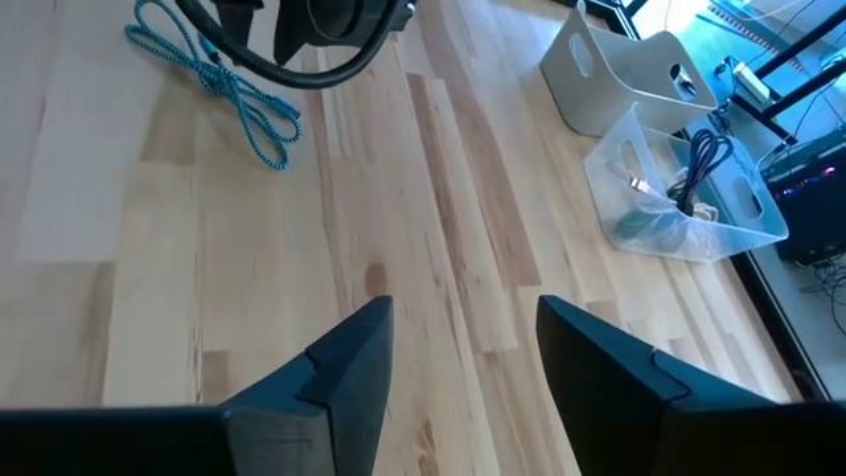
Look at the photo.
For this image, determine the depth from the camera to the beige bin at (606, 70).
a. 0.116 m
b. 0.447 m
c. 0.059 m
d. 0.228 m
b
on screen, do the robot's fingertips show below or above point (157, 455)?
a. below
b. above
b
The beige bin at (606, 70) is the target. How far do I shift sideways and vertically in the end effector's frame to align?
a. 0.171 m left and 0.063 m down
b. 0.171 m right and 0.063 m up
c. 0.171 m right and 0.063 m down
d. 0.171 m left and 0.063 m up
b
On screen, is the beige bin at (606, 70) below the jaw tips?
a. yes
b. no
b
